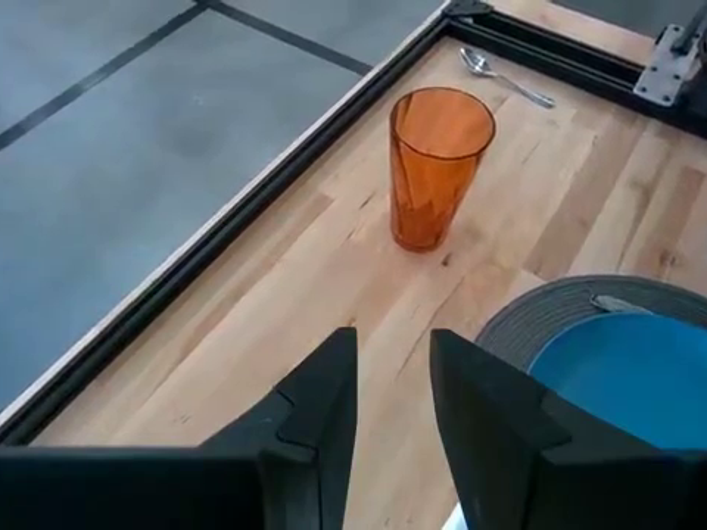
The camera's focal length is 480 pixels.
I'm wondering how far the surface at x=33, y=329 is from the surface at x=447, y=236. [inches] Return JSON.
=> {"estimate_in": 52.6}
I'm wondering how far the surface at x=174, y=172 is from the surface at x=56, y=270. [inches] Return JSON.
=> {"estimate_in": 19.8}
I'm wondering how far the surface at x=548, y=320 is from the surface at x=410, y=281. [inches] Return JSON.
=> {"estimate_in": 5.8}
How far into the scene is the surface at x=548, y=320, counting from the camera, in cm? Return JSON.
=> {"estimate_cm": 48.9}
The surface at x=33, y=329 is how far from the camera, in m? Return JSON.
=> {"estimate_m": 1.358}
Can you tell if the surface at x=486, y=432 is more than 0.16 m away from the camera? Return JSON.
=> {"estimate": false}
